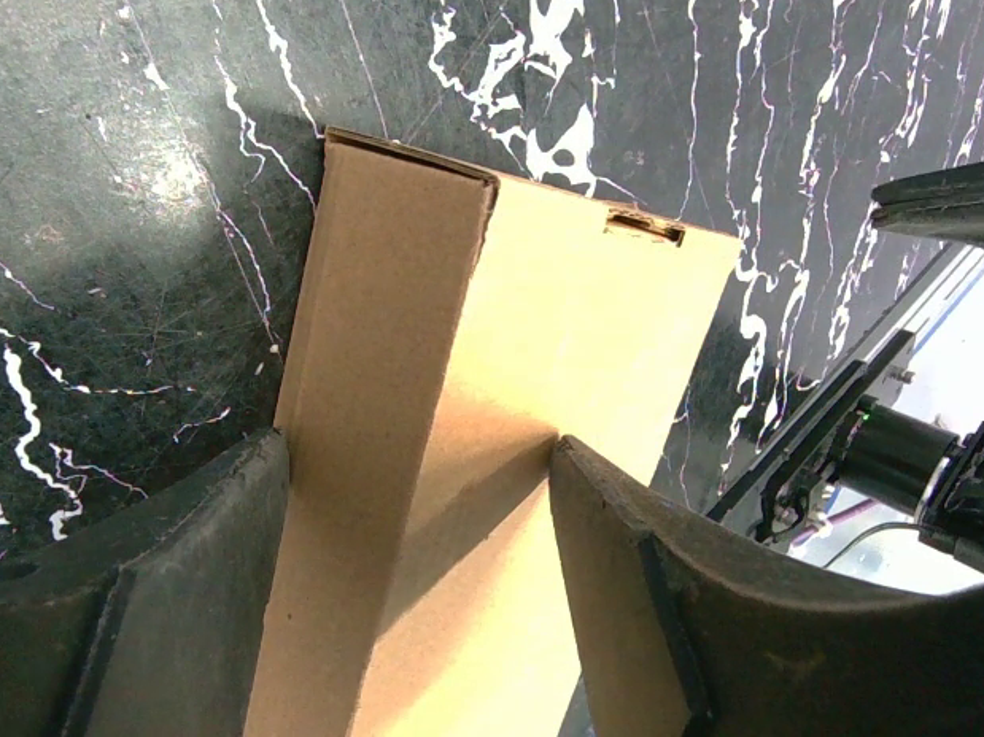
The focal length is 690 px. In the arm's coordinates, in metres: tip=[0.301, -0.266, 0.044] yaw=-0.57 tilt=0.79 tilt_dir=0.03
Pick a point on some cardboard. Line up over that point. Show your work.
Cardboard: at (506, 300)
Going straight down, the gripper lands at: (415, 443)
Offset right in the picture ≈ -0.001 m
Offset up in the picture ≈ 0.041 m
Picture right, in the arm's axes = (cos(yaw), sin(yaw)) = (cos(-0.57), sin(-0.57)) = (0.842, -0.540)
Picture up, in the arm's axes = (-sin(yaw), cos(yaw)) = (0.540, 0.842)
Move = offset right · picture right + offset up · picture up = -0.001 · (0.842, -0.540) + 0.041 · (0.540, 0.842) = (0.021, 0.035) m
New position = tip + move = (0.301, -0.266) + (0.021, 0.035) = (0.322, -0.231) m
Distance to move = √(0.021² + 0.035²) = 0.041 m
Lined up already (within 0.02 m)? 0.041 ≥ 0.02, so no
